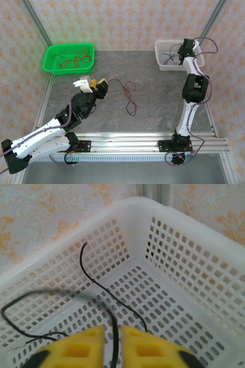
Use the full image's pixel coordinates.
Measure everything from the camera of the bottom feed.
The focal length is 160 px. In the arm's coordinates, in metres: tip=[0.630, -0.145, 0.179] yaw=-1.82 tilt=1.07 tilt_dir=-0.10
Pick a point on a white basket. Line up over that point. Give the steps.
White basket: at (186, 244)
Spot straight below the gripper: (142, 360)
Error right in the picture: about 0.072 m
Error up in the picture: about 0.110 m
Picture right, in the arm's axes = (cos(yaw), sin(yaw)) = (cos(-1.82), sin(-1.82)) = (-0.247, -0.969)
Picture up, in the arm's axes = (-sin(yaw), cos(yaw)) = (0.969, -0.247)
Move = error right * picture right + error up * picture up = 0.072 * (-0.247, -0.969) + 0.110 * (0.969, -0.247) = (0.089, -0.097) m
Target = tip + move = (0.630, -0.145) + (0.089, -0.097) = (0.719, -0.242) m
Distance to move = sqrt(0.089^2 + (-0.097)^2) = 0.132 m
Already lined up (within 0.02 m)? 0.132 >= 0.02, so no
